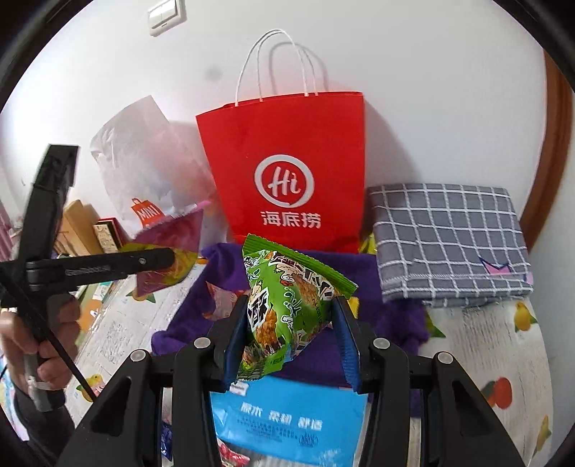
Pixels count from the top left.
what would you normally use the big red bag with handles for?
It's for carrying shopping or gifts.
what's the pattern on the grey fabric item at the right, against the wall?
It has a grid of light check lines on a dark grey background.
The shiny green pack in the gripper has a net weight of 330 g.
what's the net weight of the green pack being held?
330 g
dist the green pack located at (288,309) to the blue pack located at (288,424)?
0.152 meters.
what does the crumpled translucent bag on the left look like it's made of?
thin plastic
